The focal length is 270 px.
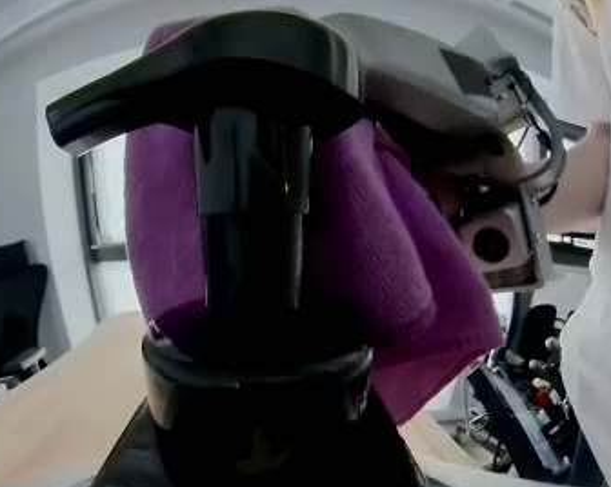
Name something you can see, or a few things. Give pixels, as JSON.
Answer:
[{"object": "glossy black soap dispenser", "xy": [246, 308]}]

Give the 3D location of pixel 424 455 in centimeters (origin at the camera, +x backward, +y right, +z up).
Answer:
(-25.4, 15.2, -23.1)

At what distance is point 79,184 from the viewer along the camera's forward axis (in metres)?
1.18

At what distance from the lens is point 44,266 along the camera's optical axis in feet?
3.03

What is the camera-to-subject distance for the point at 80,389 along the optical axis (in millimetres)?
311

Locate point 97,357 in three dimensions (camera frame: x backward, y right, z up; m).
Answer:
(-0.427, -0.426, -0.217)

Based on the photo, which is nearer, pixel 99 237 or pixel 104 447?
pixel 104 447

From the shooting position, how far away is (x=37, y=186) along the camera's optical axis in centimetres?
92.7

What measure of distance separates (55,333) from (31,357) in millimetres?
568

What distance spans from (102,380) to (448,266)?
51.6 centimetres

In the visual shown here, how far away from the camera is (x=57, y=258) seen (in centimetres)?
99.1

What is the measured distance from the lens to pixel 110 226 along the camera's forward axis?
50.97 inches

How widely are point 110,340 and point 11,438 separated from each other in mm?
353

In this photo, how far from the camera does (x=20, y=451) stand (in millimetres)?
157

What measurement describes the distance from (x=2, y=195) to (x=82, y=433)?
4.812 feet

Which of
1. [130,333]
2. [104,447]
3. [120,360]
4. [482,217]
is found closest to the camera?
[482,217]

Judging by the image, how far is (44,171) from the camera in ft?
3.14
